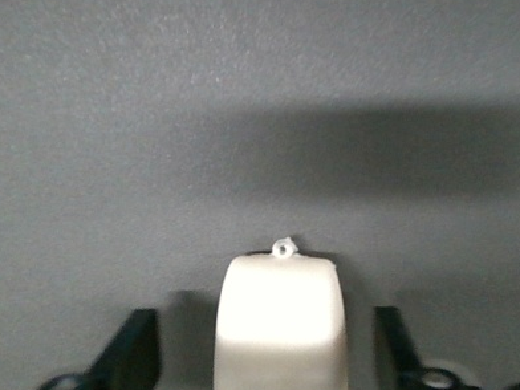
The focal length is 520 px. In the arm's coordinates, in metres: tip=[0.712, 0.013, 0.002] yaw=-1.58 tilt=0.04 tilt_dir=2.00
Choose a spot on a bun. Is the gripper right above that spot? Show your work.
Bun: at (281, 352)
Going straight down, the gripper lands at: (267, 352)
Error right in the picture ≈ 0.007 m
Error up in the picture ≈ 0.015 m
Picture right, in the arm's axes = (cos(yaw), sin(yaw)) = (cos(-1.58), sin(-1.58)) = (-0.009, -1.000)
Picture up, in the arm's axes = (-sin(yaw), cos(yaw)) = (1.000, -0.009)
Move = error right × picture right + error up × picture up = 0.007 × (-0.009, -1.000) + 0.015 × (1.000, -0.009) = (0.015, -0.007) m
Target = tip + move = (0.712, 0.013) + (0.015, -0.007) = (0.727, 0.006) m
Length of the move = √(0.015² + (-0.007)²) = 0.017 m
Lined up (within 0.02 m)? 0.017 < 0.02, so yes
